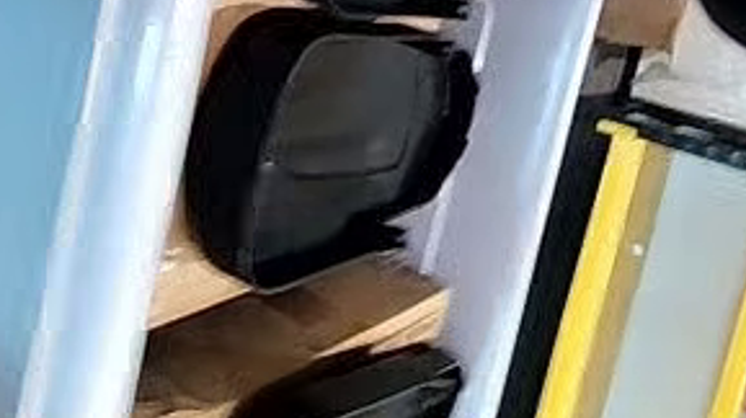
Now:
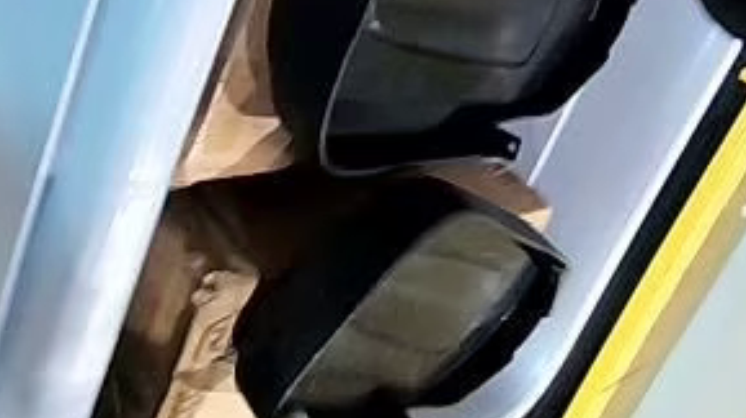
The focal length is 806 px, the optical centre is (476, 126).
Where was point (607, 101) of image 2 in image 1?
[486, 175]
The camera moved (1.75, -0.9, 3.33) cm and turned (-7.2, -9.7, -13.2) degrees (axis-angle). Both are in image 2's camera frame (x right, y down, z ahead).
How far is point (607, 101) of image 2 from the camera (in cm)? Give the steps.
Match in image 1: (486, 175)
Lens distortion: small
Corrected for the turn = (486, 175) rotated by (7.2, 9.7, 13.2) degrees = (623, 91)
Disparity in x = 623 − 607 = 16 px
Pixels from centre = 623 − 476 = 147 px
Depth = (focal length × move right − pixels from centre × move ahead) ÷ disparity = (806 × 1.75 − 147 × 3.33) ÷ 16 = (1410.5 − 489.51) ÷ 16 = 920.99 ÷ 16 = 57.6 cm
